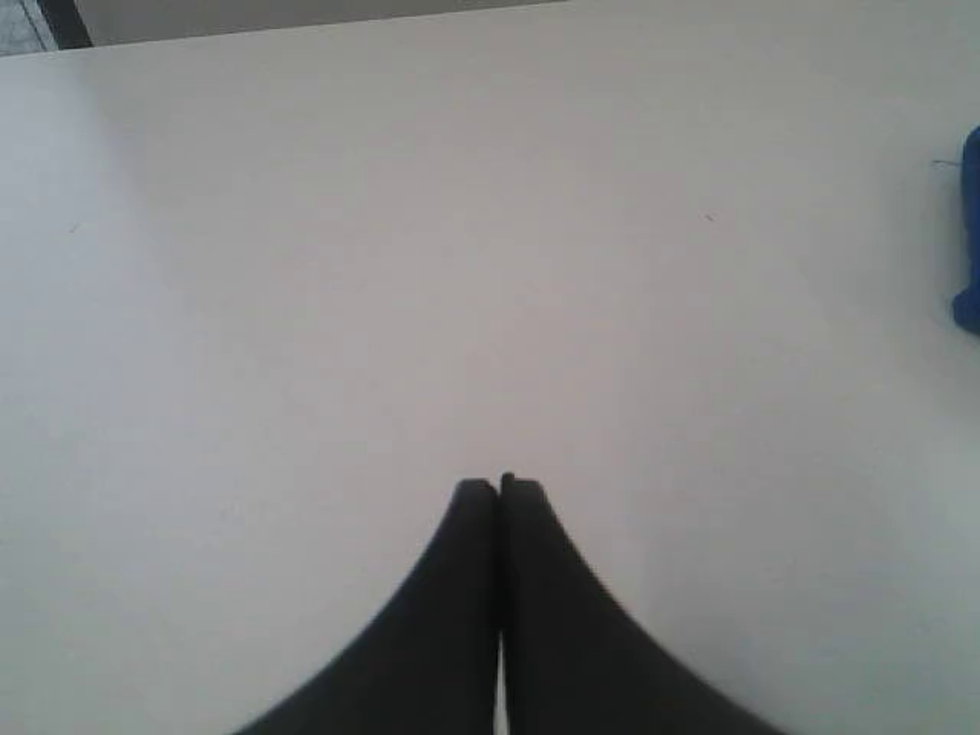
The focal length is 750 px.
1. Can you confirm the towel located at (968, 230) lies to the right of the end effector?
yes
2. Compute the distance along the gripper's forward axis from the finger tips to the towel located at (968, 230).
250 millimeters along the approach axis.
